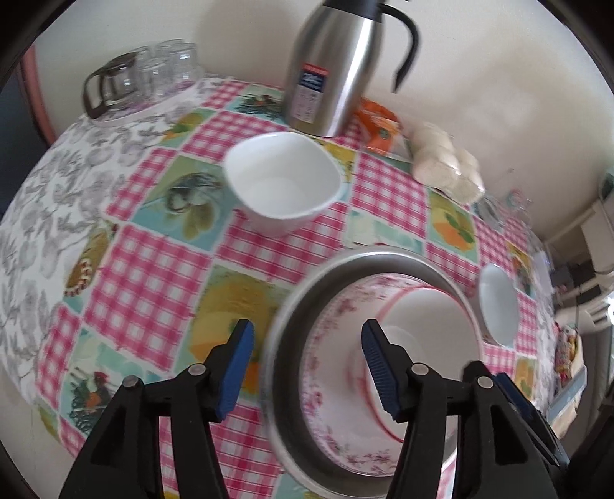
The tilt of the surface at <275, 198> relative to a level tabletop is 2°.
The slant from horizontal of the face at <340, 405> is 5°.
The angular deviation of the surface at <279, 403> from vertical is 75°.
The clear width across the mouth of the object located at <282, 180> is 11 cm.
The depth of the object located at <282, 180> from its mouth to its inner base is 6 cm.
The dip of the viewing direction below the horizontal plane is 61°.
